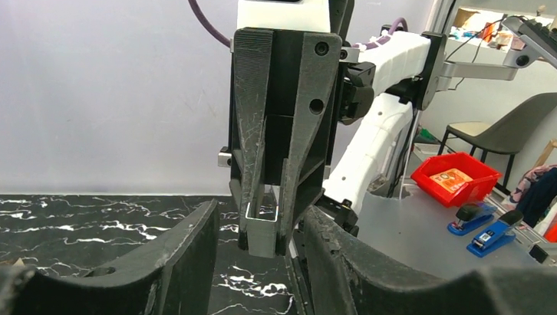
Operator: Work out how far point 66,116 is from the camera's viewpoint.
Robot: 0.663 metres
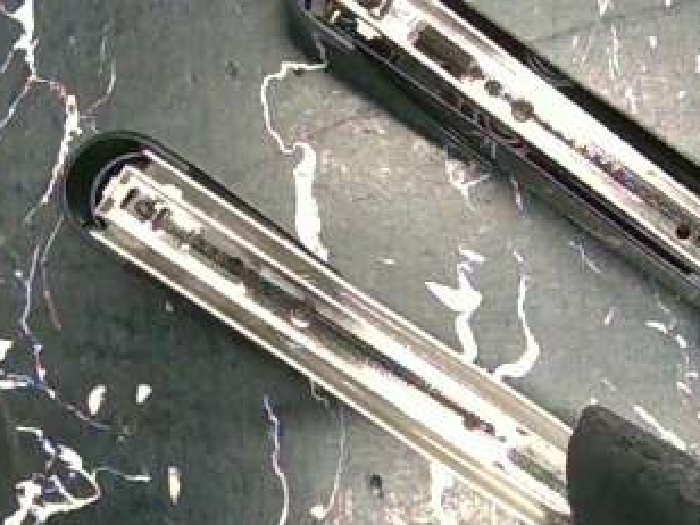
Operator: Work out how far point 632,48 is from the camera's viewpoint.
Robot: 0.249 metres
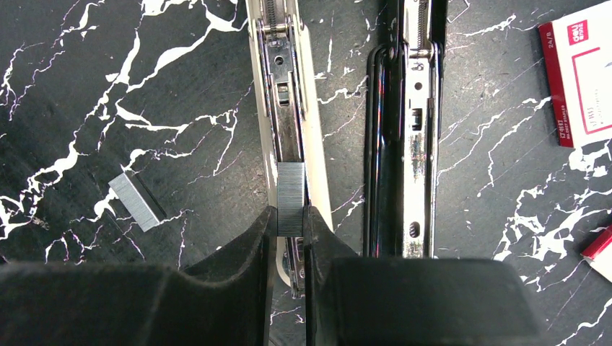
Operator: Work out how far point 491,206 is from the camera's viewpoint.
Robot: 0.186 metres
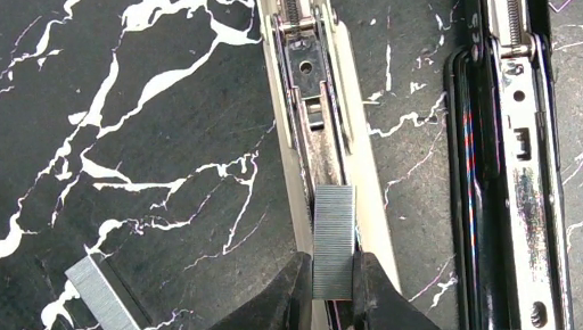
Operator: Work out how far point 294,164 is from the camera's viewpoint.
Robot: 0.177 metres
